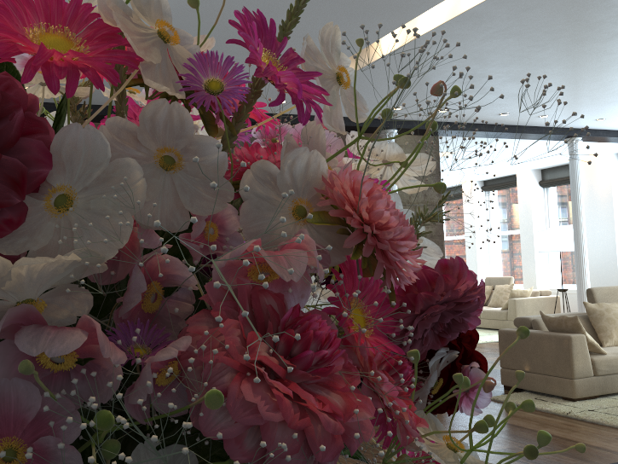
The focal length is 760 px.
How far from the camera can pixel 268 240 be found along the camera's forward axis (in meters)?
0.39

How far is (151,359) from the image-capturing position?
1.00ft

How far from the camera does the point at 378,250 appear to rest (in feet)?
1.29

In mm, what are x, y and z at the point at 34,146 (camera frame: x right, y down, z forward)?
(-118, -37, 324)

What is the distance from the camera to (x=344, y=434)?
33cm

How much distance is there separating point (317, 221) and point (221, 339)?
3.9 inches

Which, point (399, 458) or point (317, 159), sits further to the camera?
point (399, 458)

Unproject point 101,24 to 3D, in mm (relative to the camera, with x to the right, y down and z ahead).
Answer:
(-100, -100, 361)

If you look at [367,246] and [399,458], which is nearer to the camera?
[367,246]

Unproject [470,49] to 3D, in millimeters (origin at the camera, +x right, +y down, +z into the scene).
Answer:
(1320, -1498, 6145)

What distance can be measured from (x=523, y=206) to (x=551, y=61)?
8.52 meters

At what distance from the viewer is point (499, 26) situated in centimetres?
558

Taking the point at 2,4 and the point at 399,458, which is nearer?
the point at 2,4

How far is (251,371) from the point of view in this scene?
1.04ft

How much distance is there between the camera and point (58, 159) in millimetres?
329

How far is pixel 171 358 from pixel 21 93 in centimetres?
14

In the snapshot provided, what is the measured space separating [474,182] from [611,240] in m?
4.07

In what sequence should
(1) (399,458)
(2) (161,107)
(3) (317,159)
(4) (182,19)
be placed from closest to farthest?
(2) (161,107) → (3) (317,159) → (1) (399,458) → (4) (182,19)

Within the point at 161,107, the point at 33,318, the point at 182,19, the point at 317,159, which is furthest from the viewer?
the point at 182,19

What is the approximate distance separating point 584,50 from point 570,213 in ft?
27.5

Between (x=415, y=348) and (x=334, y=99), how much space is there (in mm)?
173

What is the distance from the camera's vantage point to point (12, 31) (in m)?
0.33

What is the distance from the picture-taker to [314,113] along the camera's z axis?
8.50m
